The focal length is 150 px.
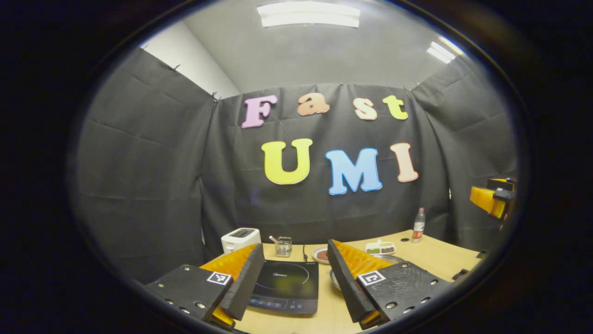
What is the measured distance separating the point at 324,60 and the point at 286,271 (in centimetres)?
272.6

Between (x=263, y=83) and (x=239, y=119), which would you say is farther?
(x=263, y=83)

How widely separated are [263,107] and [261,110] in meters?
0.038

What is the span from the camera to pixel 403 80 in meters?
1.522

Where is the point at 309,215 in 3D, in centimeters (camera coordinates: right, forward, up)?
(8.1, 92.6, -34.1)

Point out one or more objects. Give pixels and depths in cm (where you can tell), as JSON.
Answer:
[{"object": "black induction cooktop", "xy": [287, 285]}, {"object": "small wire basket", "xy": [282, 247]}, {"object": "white toaster", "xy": [239, 239], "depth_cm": 57.6}, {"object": "divided snack tray", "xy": [381, 248], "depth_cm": 59.0}, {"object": "bottle", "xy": [418, 225]}]

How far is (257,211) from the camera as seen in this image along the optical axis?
95.3 centimetres

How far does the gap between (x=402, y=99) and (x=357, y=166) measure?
0.967m

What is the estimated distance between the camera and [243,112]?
1161mm

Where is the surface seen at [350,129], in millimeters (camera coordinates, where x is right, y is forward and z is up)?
(397, 1010, 339)

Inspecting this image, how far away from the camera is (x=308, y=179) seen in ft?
3.178

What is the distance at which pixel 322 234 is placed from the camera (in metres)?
0.896

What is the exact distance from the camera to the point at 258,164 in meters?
1.019

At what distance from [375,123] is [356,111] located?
18.4 cm

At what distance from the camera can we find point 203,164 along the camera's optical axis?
102.7 cm

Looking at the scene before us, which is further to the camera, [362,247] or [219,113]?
[219,113]

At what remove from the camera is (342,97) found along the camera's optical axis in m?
1.088

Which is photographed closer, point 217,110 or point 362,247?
point 362,247
